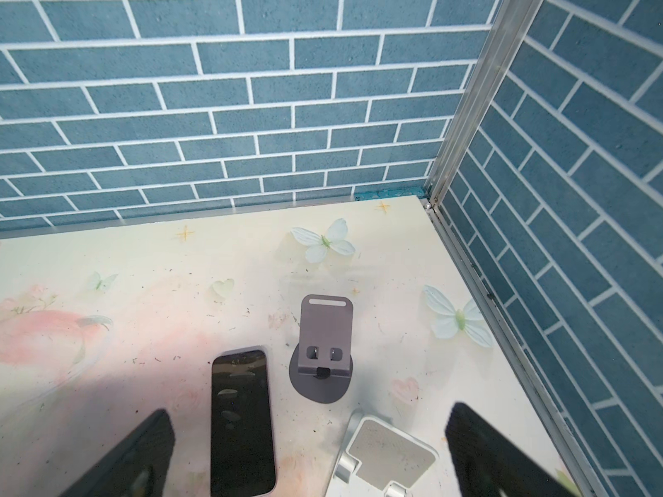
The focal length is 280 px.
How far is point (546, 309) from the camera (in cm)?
39.1
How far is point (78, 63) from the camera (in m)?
0.351
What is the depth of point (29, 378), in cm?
36.5
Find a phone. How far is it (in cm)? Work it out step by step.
Position in the image: (242, 437)
Opposite edges: (211, 423), (271, 423)
Size in the image = 271 − 211 = 60 px
Actual size ≈ 7.2 cm
Depth = focal length × actual size / size in the image = 280 × 7.2 / 60 = 33.6 cm
